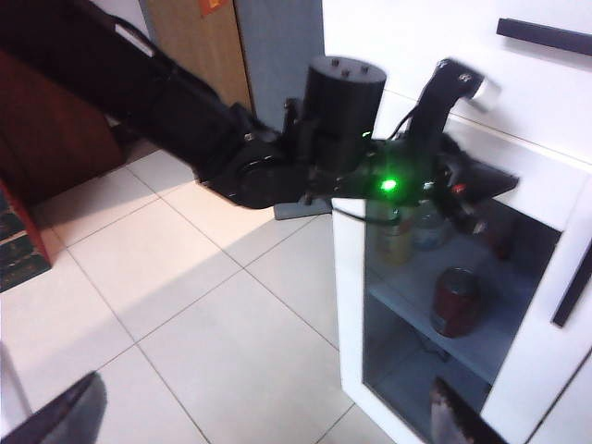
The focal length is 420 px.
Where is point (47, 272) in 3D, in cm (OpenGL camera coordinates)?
(-91.9, -18.8, -153.2)

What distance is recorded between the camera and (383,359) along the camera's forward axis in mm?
1075

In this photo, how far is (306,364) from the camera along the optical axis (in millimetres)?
1214

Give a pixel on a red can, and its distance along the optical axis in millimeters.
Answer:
(455, 300), 633 millimeters

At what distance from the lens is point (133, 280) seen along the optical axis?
1486 millimetres

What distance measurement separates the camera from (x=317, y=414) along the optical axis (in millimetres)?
1108

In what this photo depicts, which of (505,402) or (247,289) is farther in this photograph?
(247,289)

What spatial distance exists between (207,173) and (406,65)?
257 mm

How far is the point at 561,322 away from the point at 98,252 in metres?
1.551

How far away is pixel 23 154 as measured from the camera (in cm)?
166.5

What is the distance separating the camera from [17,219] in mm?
1386

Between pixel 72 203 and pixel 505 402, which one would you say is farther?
pixel 72 203

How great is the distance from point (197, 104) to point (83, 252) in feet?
4.978

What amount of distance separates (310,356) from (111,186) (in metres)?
1.250

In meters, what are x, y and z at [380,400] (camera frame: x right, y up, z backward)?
(0.190, -0.433, -1.014)

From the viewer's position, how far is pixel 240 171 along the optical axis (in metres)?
0.330

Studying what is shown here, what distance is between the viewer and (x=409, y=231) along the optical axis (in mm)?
764
